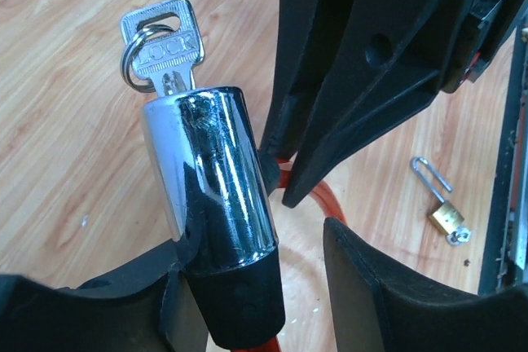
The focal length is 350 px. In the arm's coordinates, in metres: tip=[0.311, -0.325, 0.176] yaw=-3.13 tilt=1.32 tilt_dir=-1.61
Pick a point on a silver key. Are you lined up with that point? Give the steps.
Silver key: at (163, 57)
Going straight down, the gripper lands at: (235, 280)
Error right in the picture: about -0.041 m
Error up in the picture: about 0.015 m
Picture right, in the arm's axes = (cos(yaw), sin(yaw)) = (cos(-3.13), sin(-3.13)) = (-1.000, -0.012)
Picture up, in the arm's axes = (-sin(yaw), cos(yaw)) = (0.012, -1.000)
Move = error right * picture right + error up * picture up = -0.041 * (-1.000, -0.012) + 0.015 * (0.012, -1.000) = (0.041, -0.015) m
Goal = tip + move = (0.311, -0.325) + (0.041, -0.015) = (0.352, -0.340) m
Length of the move = sqrt(0.041^2 + (-0.015)^2) = 0.044 m
Lined up (within 0.02 m)? 0.044 >= 0.02, so no
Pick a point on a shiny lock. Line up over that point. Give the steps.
Shiny lock: at (446, 218)
Going straight down, the gripper lands at: (235, 280)
Error right in the picture: about 0.208 m
Error up in the picture: about 0.069 m
Picture right, in the arm's axes = (cos(yaw), sin(yaw)) = (cos(-3.13), sin(-3.13)) = (-1.000, -0.012)
Picture up, in the arm's axes = (-sin(yaw), cos(yaw)) = (0.012, -1.000)
Move = error right * picture right + error up * picture up = 0.208 * (-1.000, -0.012) + 0.069 * (0.012, -1.000) = (-0.207, -0.071) m
Goal = tip + move = (0.311, -0.325) + (-0.207, -0.071) = (0.104, -0.396) m
Length of the move = sqrt((-0.207)^2 + (-0.071)^2) = 0.219 m
Already lined up (within 0.02 m)? 0.219 >= 0.02, so no
